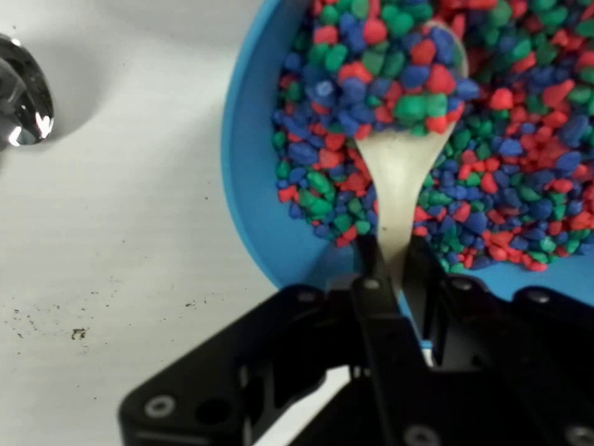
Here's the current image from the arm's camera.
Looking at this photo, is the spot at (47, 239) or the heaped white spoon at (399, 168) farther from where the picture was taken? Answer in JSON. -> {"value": "spot at (47, 239)"}
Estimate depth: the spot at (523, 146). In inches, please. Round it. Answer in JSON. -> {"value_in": 7}
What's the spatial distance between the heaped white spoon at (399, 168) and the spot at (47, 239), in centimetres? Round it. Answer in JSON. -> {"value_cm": 19}
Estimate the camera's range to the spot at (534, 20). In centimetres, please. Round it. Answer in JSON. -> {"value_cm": 14}
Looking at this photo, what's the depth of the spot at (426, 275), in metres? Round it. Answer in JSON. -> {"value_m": 0.14}
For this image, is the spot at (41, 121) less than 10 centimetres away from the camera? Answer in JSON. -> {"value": false}
